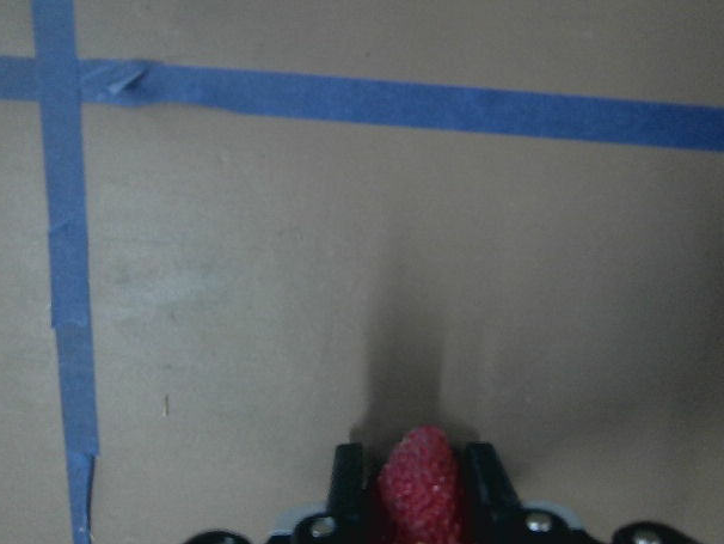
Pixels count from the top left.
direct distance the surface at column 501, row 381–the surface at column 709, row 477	67 mm
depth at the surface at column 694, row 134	131 mm
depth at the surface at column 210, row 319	150 mm
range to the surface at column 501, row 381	151 mm
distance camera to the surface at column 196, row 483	164 mm
